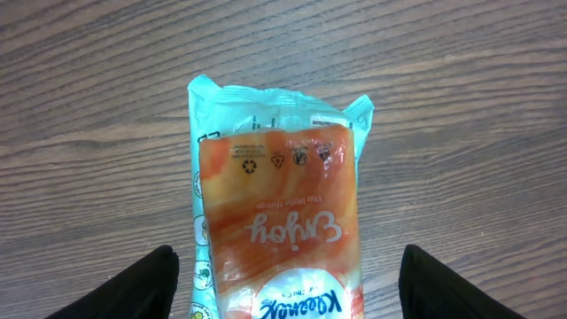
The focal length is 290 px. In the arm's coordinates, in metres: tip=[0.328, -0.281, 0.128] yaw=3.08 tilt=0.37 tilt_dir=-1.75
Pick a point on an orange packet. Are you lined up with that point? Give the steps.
Orange packet: pixel (278, 174)
Where the gripper would land: (281, 260)
Error right in the picture ≈ -0.001 m
Error up in the picture ≈ 0.029 m
Picture right, in the arm's axes = (cos(yaw), sin(yaw)) = (cos(3.08), sin(3.08)) = (-0.998, 0.062)
Picture up, in the arm's axes = (-sin(yaw), cos(yaw)) = (-0.062, -0.998)
Move = error right × picture right + error up × picture up = -0.001 × (-0.998, 0.062) + 0.029 × (-0.062, -0.998) = (-0.001, -0.029) m
Goal = tip + move = (0.328, -0.281) + (-0.001, -0.029) = (0.327, -0.310) m
Distance to move = √((-0.001)² + (-0.029)²) = 0.029 m
Lined up (within 0.02 m)? 0.029 ≥ 0.02, so no
